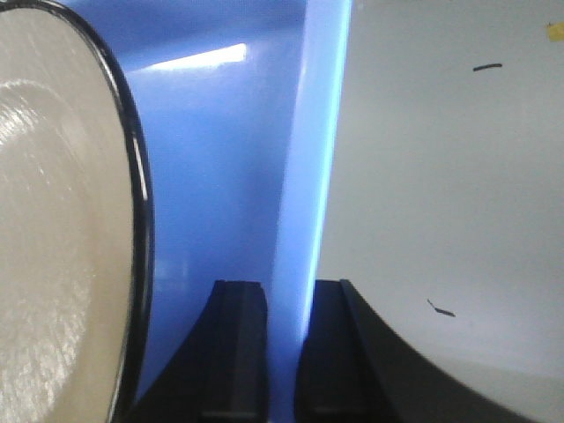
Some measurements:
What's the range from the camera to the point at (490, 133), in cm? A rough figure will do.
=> ~110 cm.
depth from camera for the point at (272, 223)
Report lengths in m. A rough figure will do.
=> ~0.18 m.
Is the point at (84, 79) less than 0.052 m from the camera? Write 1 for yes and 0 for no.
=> 0
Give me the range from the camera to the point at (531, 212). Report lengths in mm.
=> ~1022 mm.
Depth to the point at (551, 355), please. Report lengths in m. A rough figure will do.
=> ~0.96 m.
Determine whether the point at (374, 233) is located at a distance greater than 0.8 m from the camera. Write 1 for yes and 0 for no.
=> 1
